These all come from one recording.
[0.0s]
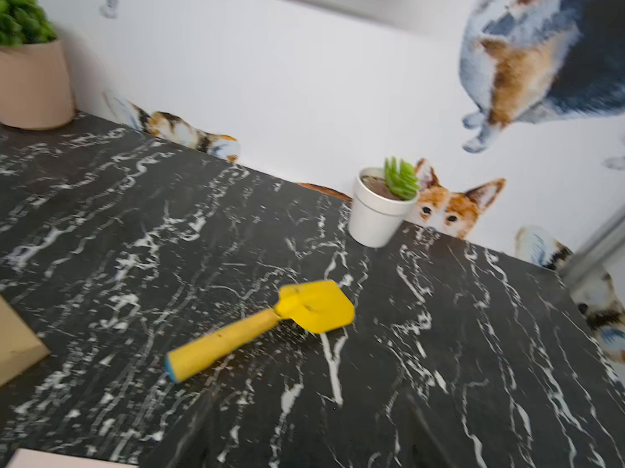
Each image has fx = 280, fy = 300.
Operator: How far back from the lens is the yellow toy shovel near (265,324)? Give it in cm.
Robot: about 26.9 cm
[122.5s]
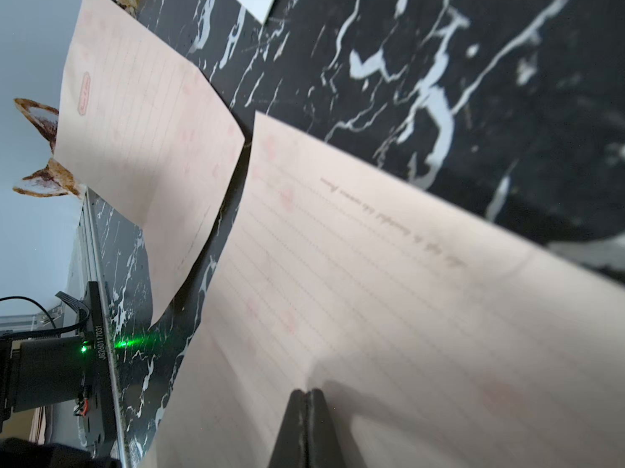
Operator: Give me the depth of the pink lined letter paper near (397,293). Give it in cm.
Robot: about 8.0 cm
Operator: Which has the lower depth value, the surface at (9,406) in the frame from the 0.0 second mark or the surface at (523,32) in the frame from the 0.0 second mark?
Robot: the surface at (9,406) in the frame from the 0.0 second mark
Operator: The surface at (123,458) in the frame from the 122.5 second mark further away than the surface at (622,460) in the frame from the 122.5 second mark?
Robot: yep
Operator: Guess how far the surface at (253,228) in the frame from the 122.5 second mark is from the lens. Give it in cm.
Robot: about 13.0 cm
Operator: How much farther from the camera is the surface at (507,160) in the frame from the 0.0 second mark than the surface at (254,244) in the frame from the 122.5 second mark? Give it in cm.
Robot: 31.5 cm
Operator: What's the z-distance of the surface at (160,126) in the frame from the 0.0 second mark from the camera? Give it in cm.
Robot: about 56.2 cm
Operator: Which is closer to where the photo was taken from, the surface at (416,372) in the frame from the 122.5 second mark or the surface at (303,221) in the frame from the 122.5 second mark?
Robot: the surface at (416,372) in the frame from the 122.5 second mark
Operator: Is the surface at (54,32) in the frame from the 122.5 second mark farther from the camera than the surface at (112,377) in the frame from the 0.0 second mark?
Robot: yep
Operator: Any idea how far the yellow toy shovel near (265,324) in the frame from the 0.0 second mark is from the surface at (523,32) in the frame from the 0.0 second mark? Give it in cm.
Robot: about 45.5 cm
